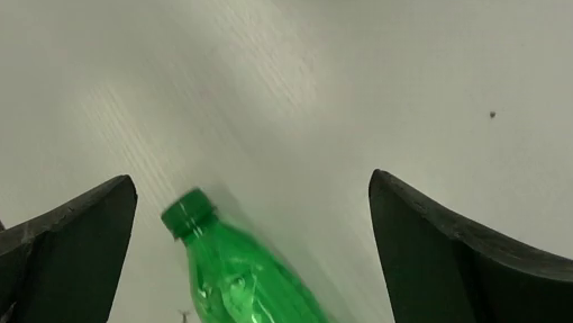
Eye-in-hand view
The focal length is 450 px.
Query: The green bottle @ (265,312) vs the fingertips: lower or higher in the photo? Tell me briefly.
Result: In the photo, the green bottle @ (265,312) appears lower than the fingertips.
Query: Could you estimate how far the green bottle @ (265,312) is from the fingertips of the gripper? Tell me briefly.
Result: Straight-line range from the fingertips to the green bottle @ (265,312): 130 millimeters.
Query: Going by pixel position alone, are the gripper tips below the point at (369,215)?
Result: No.
